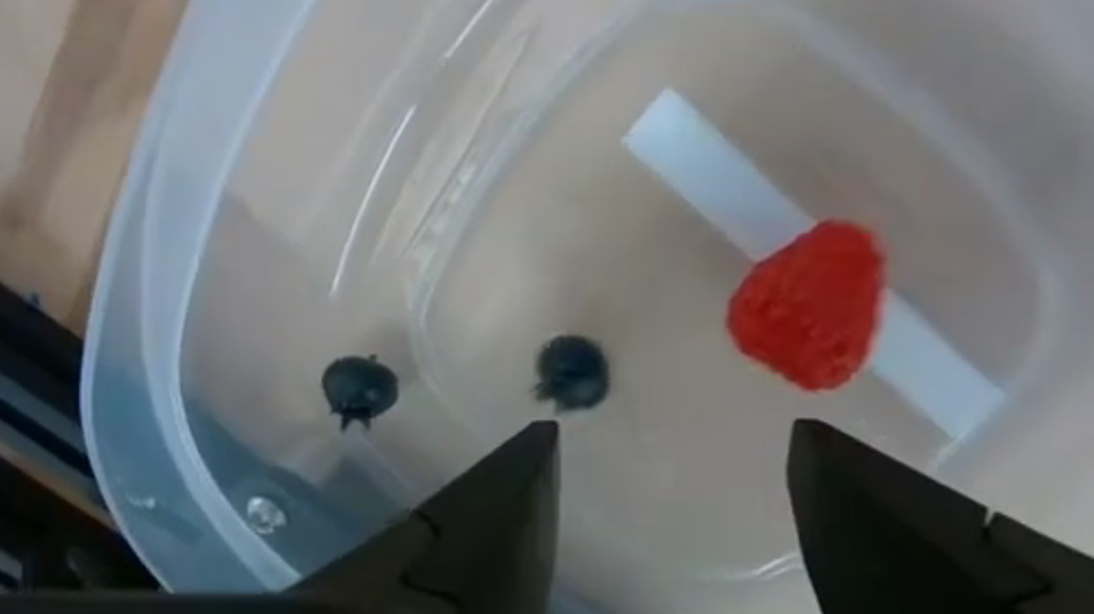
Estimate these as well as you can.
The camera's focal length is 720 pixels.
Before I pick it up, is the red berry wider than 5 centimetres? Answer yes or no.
no
